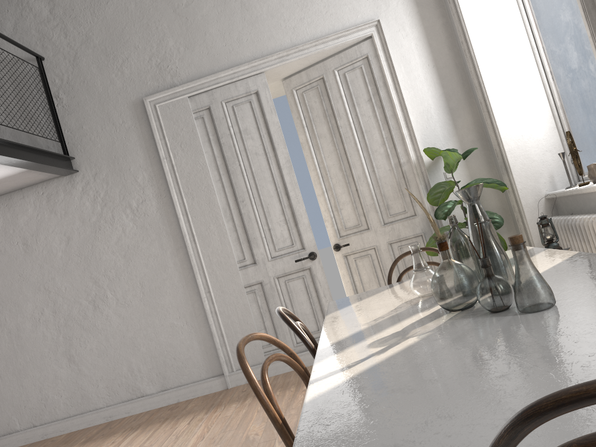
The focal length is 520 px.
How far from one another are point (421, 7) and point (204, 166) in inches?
99.6

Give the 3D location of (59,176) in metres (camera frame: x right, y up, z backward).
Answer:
(-2.37, 0.51, -5.11)

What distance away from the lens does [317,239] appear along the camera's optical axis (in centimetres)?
4680

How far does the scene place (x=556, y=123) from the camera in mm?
4326

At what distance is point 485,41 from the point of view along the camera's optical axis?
14.4ft

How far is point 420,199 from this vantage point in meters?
4.83

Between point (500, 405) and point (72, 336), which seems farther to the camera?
point (72, 336)

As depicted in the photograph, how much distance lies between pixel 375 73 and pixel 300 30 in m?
0.83

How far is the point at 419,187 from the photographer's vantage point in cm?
480

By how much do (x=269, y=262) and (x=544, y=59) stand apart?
2.97 m

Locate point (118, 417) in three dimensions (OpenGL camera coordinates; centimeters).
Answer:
(-176, -186, -506)

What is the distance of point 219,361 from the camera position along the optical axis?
4992 millimetres

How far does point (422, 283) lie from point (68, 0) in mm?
4815

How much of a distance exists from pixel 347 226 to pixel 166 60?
2414 mm

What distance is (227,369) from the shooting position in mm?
4962

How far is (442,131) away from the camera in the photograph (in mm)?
4792

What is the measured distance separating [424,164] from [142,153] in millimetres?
2704

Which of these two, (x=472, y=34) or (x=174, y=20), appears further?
(x=174, y=20)

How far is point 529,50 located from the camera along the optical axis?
436 cm

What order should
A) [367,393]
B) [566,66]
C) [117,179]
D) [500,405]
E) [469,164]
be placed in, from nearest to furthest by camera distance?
[500,405] < [367,393] < [566,66] < [469,164] < [117,179]

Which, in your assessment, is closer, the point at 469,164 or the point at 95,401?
the point at 469,164

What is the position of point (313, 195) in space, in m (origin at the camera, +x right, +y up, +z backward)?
(1.38, 2.93, -46.32)

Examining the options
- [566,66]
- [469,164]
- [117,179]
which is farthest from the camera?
[117,179]
